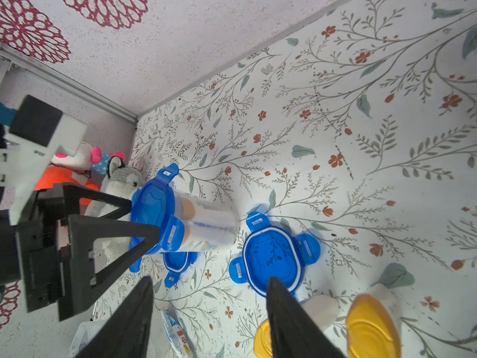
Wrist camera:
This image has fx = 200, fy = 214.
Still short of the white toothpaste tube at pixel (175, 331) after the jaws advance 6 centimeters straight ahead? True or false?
True.

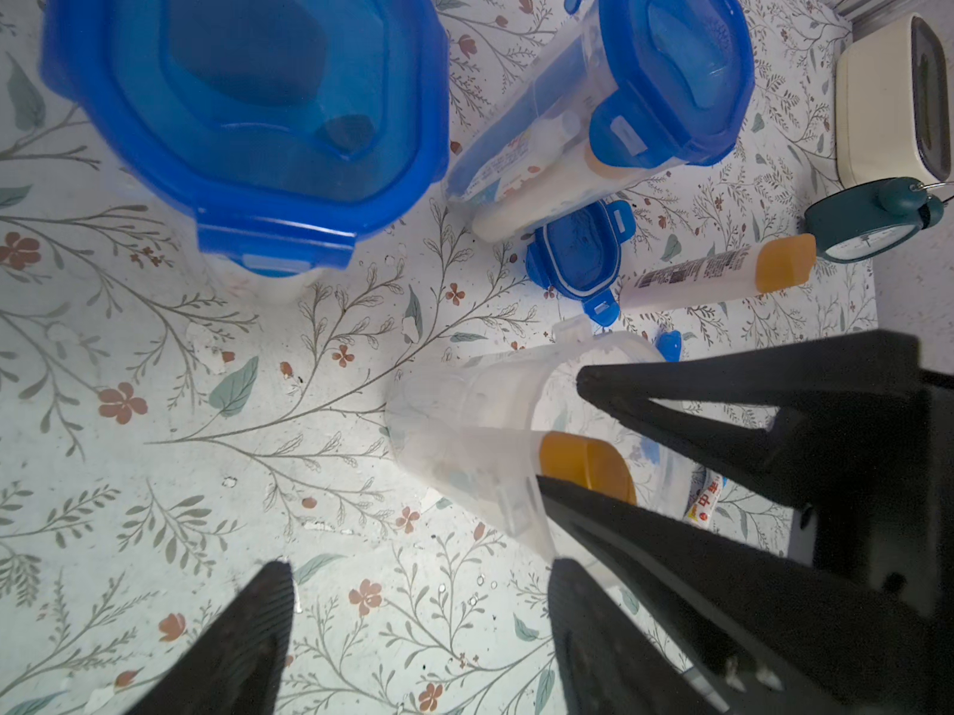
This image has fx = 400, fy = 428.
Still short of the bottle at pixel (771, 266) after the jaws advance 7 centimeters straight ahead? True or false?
True.

